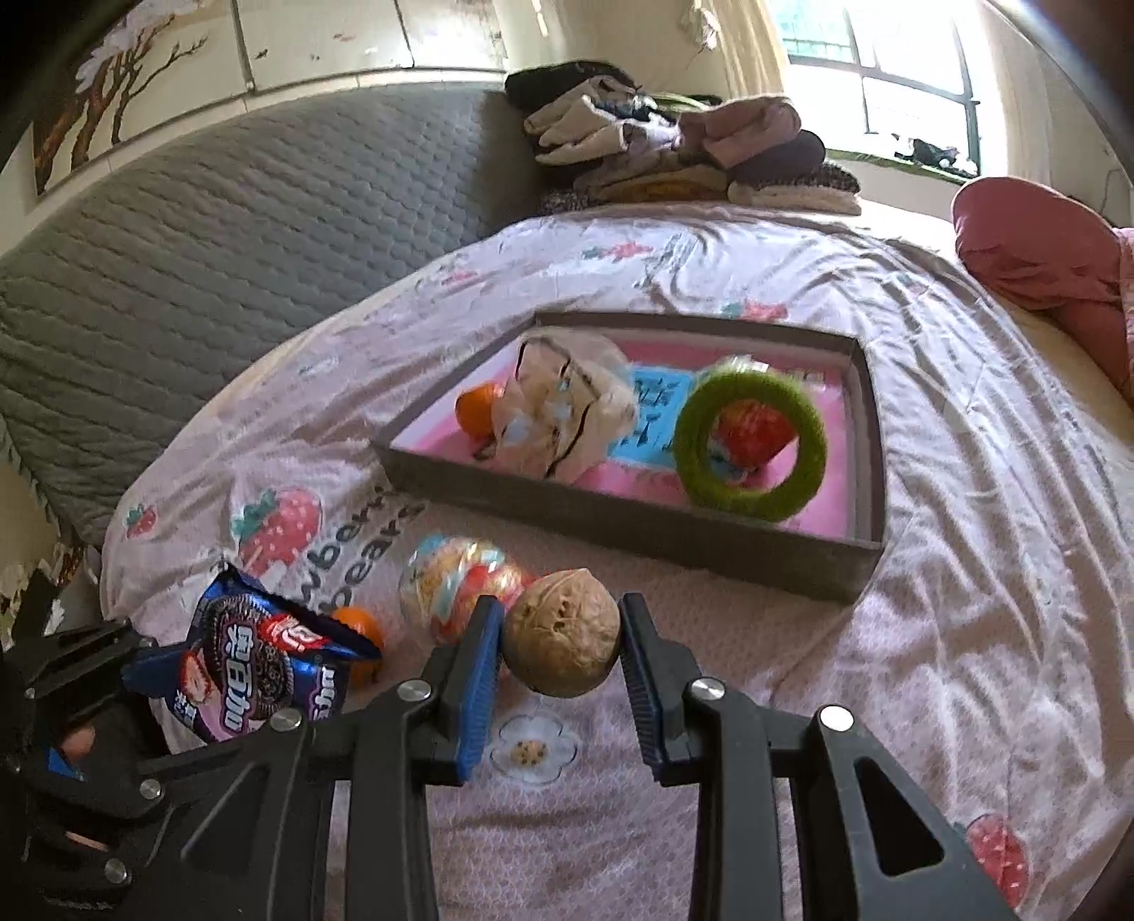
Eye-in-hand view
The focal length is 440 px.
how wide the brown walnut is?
0.033 metres

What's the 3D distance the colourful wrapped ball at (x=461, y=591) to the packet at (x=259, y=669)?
0.075 metres

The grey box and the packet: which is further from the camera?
the grey box

